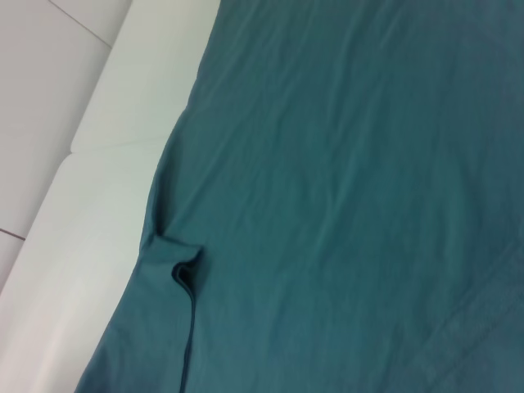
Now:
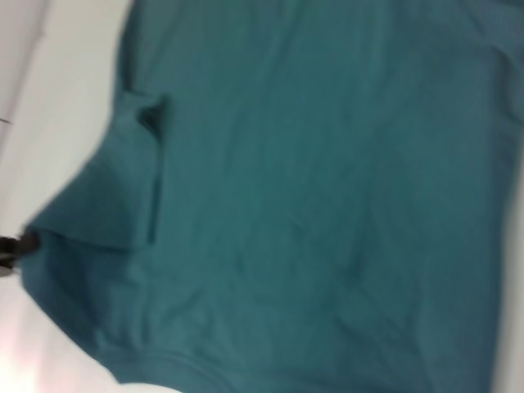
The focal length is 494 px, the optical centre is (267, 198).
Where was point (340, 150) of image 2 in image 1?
[417, 359]
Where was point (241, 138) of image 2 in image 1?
[291, 316]
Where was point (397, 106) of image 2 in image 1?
[488, 321]
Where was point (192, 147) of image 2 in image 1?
[231, 315]
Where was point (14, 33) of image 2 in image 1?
[40, 151]
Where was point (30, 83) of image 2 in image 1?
[50, 204]
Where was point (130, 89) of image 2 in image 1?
[162, 234]
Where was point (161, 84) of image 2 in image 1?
[198, 234]
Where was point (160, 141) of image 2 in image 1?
[192, 299]
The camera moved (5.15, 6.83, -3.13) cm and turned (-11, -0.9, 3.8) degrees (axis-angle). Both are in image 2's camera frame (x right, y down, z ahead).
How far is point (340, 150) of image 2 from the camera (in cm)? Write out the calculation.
Match in image 1: (417, 359)
Lens distortion: small
Corrected for the turn = (417, 359) rotated by (11, 0.9, -3.8) degrees = (426, 250)
Parallax in y = 250 − 150 = 100 px
Pixels from centre = 250 − 198 = 52 px
Depth = (focal length × move down − pixels from centre × move ahead) ÷ parallax = (494 × 6.83 − 52 × (-3.13)) ÷ 100 = (3374.02 − (-162.76)) ÷ 100 = 3536.78 ÷ 100 = 35.4 cm
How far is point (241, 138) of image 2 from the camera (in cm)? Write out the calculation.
Match in image 1: (291, 316)
Lens distortion: small
Corrected for the turn = (291, 316) rotated by (11, 0.9, -3.8) degrees = (303, 217)
Parallax in y = 217 − 138 = 79 px
Pixels from centre = 217 − 198 = 19 px
Depth = (focal length × move down − pixels from centre × move ahead) ÷ parallax = (494 × 6.83 − 19 × (-3.13)) ÷ 79 = (3374.02 − (-59.47)) ÷ 79 = 3433.49 ÷ 79 = 43.5 cm
